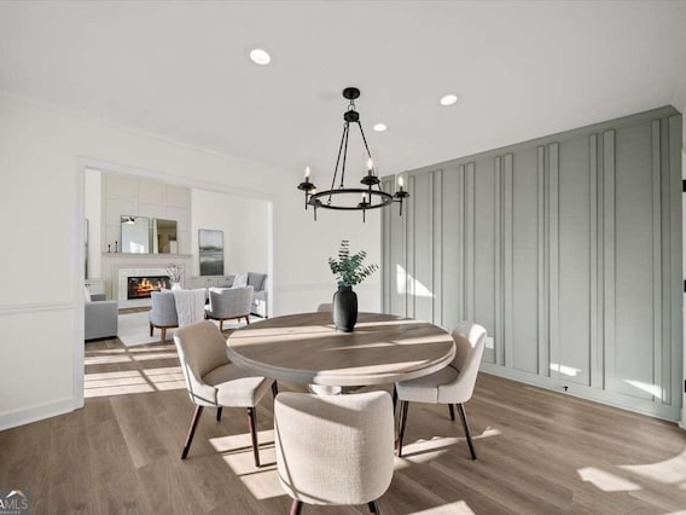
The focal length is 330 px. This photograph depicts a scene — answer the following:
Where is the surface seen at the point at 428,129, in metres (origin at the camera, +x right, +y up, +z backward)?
(0.81, 1.22, -3.11)

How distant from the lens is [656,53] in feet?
6.46

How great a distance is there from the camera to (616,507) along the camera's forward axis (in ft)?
5.44

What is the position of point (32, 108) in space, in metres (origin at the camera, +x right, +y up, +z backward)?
(-2.46, 1.18, -2.56)

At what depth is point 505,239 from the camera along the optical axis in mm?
3558

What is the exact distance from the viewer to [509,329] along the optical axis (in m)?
3.52

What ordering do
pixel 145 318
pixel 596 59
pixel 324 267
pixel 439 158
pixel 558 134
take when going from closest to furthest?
pixel 596 59 → pixel 558 134 → pixel 439 158 → pixel 324 267 → pixel 145 318

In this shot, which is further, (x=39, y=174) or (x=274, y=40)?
(x=39, y=174)

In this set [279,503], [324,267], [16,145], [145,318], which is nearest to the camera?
[279,503]

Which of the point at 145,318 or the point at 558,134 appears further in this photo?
the point at 145,318

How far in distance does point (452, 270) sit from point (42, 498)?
3.88 m

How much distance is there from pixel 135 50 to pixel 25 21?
502 mm

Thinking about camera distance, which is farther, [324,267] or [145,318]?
[145,318]

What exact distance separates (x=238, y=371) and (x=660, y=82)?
3.53 m

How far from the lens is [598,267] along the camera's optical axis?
297 cm

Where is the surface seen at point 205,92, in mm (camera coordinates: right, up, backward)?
(-1025, 1233, -2424)

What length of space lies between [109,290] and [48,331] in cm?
610

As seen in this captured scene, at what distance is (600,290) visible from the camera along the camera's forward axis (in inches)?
117

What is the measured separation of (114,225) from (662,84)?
972cm

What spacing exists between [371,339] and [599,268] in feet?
7.86

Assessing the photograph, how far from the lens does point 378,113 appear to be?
274cm

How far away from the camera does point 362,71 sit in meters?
2.16

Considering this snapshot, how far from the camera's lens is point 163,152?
327 cm
